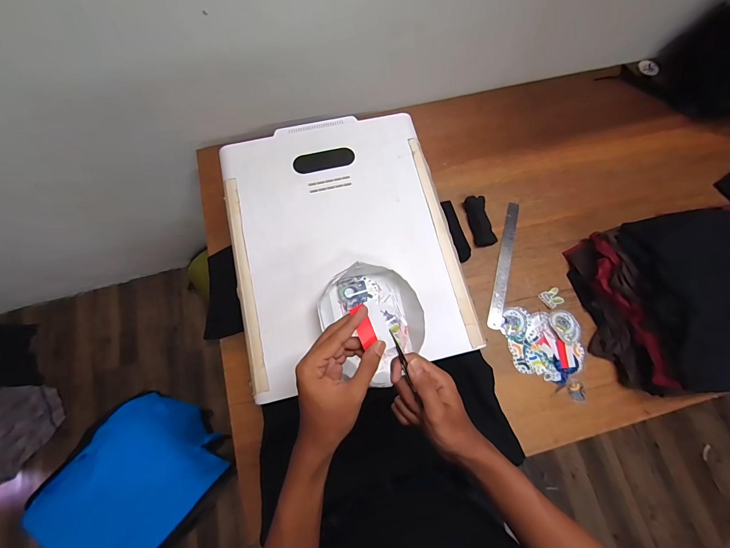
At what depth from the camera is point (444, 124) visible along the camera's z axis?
912 mm

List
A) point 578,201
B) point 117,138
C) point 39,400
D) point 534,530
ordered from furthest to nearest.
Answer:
point 117,138 → point 39,400 → point 578,201 → point 534,530

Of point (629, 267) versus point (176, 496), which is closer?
point (629, 267)

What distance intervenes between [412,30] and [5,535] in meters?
2.25

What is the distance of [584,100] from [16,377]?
236.6 centimetres

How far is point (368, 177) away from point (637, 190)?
0.74 m

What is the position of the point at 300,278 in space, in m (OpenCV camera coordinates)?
(-0.118, 0.008, 0.602)

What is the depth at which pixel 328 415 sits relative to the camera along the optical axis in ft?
1.14

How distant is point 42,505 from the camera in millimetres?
802

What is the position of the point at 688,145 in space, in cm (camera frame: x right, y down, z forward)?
(87.6, -34.7, 90.1)

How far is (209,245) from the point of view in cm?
79.0

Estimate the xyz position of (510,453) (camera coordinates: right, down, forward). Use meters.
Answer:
(0.289, 0.357, 0.661)

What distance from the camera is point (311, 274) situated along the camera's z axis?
60.7 cm

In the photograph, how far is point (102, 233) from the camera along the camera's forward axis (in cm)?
163.9

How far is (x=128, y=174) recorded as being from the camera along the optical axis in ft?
5.55

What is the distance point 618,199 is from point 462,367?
0.64 metres

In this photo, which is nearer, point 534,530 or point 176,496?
point 534,530

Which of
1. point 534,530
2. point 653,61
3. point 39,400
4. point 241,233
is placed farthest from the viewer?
point 39,400

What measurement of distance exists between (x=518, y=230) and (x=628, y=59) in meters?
0.65

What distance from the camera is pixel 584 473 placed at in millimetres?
1358

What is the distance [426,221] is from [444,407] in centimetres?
36.1

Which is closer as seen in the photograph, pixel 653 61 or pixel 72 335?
pixel 653 61

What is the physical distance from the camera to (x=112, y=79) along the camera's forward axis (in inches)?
59.79
